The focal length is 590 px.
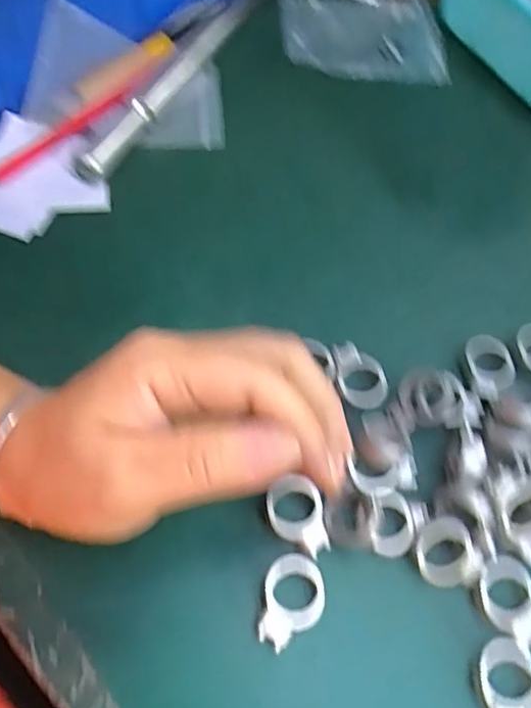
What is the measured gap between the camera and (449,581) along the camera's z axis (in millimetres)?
257

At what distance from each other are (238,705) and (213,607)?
4.1 cm

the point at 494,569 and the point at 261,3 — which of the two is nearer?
the point at 494,569

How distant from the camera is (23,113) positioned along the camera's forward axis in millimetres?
374

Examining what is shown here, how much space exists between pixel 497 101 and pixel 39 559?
0.415 m

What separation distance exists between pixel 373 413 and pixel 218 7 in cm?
32.2

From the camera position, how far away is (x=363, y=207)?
0.370 metres

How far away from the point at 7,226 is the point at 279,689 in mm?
281

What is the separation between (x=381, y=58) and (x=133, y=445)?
1.184 feet

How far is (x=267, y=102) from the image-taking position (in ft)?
1.293

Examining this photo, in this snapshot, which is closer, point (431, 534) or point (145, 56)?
point (431, 534)

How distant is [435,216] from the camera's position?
37.2 cm

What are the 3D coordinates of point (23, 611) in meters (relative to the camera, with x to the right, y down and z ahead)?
(-0.100, 0.107, 0.247)

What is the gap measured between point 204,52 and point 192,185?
11.1cm

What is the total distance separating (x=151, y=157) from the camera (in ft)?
1.232

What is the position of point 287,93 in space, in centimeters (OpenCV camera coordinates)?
(1.5, -17.8, 39.9)

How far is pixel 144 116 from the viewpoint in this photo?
0.374 meters

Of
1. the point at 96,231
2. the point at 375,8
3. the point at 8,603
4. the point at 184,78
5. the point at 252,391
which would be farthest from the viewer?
the point at 375,8

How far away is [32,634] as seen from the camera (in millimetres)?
242

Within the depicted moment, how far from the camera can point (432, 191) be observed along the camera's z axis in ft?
1.244

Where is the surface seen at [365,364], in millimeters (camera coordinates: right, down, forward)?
(52, 5, 302)

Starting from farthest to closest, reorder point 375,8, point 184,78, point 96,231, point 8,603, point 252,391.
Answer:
point 375,8 > point 184,78 > point 96,231 > point 8,603 > point 252,391

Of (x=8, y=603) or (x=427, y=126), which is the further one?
(x=427, y=126)
